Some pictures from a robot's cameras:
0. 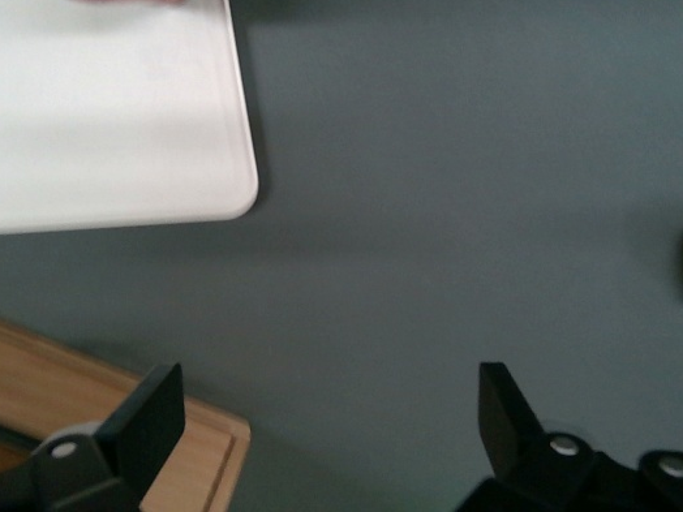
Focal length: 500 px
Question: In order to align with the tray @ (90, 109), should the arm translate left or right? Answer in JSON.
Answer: {"value": "left"}

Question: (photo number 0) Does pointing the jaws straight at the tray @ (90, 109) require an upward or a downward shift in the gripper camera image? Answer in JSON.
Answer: {"value": "up"}

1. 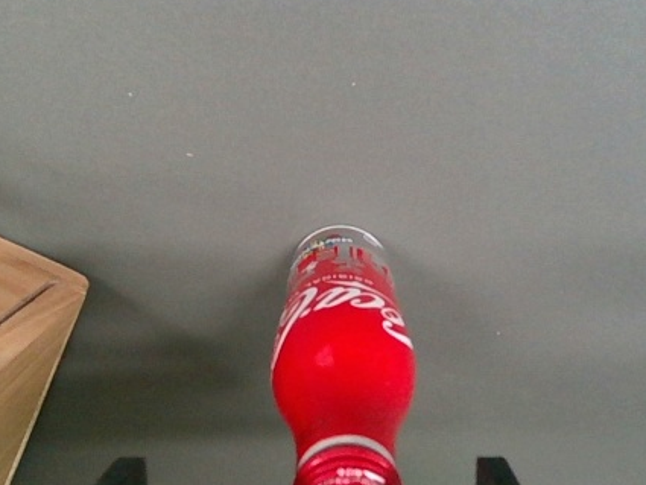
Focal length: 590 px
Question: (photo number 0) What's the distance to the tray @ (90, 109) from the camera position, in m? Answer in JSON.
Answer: {"value_m": 0.419}

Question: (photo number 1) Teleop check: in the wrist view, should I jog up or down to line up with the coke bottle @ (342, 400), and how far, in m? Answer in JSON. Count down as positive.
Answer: {"down_m": -0.012}

